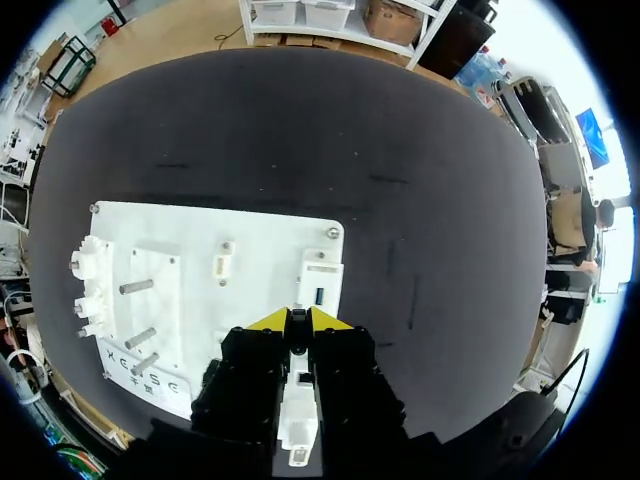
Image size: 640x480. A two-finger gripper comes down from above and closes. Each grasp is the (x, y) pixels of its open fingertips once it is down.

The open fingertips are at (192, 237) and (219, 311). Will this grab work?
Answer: No

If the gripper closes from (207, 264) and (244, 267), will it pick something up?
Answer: Yes

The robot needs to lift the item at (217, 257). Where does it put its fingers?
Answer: [[207, 262], [243, 266]]

